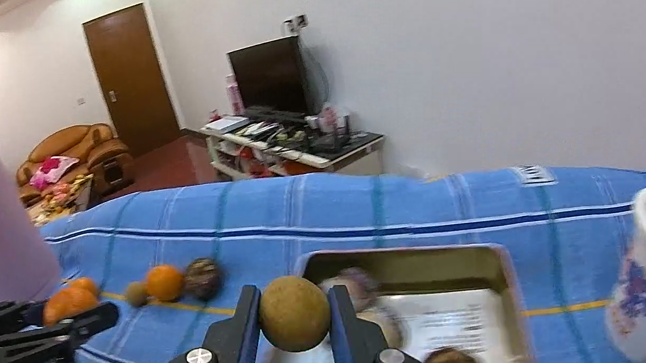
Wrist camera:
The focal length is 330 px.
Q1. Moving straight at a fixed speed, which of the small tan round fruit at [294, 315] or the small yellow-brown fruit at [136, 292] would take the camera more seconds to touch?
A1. The small yellow-brown fruit.

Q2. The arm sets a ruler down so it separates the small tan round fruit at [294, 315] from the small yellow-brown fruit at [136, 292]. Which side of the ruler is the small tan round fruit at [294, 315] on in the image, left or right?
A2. Right.

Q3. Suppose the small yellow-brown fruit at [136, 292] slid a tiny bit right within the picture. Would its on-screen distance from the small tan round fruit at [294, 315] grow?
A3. No.

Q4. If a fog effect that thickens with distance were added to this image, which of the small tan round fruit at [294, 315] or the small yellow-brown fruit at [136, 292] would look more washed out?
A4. The small yellow-brown fruit.

